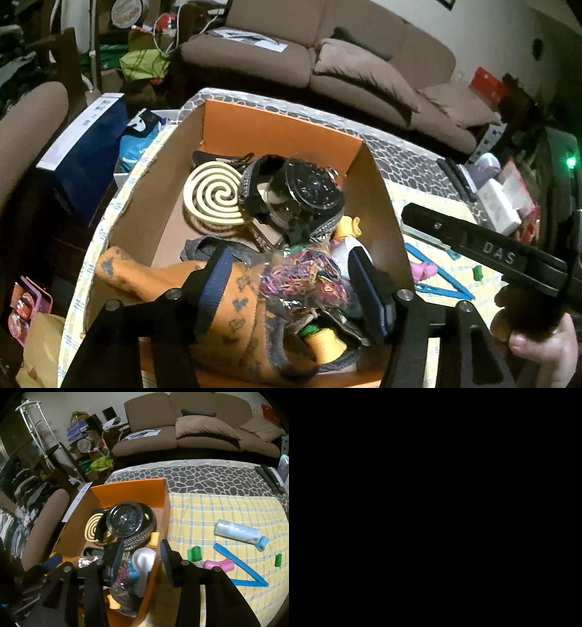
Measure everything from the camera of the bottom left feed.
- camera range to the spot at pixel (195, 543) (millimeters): 211
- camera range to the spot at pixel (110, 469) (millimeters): 1176
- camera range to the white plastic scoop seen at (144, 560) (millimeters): 179
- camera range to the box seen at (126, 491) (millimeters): 284
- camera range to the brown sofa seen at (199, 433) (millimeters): 576
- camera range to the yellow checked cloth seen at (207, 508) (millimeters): 249
